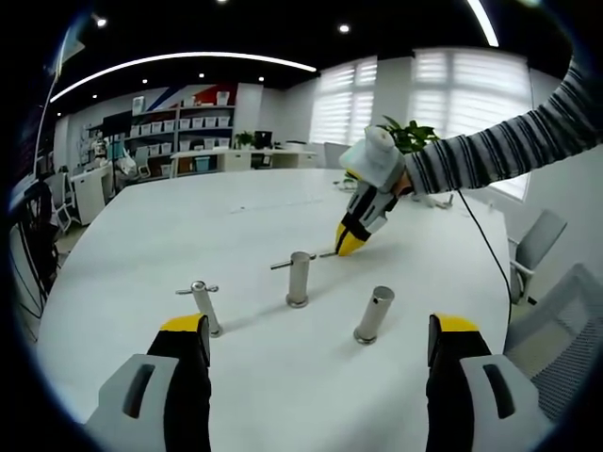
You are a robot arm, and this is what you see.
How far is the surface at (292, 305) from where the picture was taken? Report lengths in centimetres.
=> Close to 21.5 cm.
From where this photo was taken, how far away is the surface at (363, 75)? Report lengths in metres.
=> Maybe 2.570 m.
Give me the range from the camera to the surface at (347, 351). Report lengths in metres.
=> Close to 0.166 m.
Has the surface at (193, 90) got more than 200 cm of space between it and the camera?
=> Yes
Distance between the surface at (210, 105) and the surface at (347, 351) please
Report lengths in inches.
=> Just about 204.6 in.
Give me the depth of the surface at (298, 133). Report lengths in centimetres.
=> Looks like 428.9 cm.
